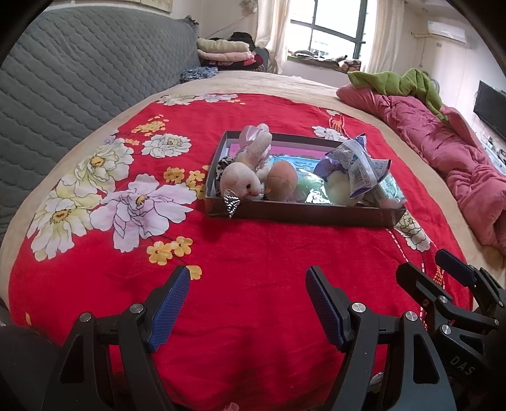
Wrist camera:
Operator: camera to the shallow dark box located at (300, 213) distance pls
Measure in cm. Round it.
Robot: Approximately 24 centimeters.
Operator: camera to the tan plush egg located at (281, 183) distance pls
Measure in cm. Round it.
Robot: Approximately 23 centimeters.
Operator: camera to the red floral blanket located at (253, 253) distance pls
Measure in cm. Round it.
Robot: Approximately 21 centimeters.
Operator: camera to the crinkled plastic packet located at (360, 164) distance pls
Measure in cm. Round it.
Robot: Approximately 22 centimeters.
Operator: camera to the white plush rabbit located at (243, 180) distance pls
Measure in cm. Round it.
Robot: Approximately 20 centimeters.
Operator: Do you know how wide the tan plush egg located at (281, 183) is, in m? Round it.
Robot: I'd estimate 0.04 meters.
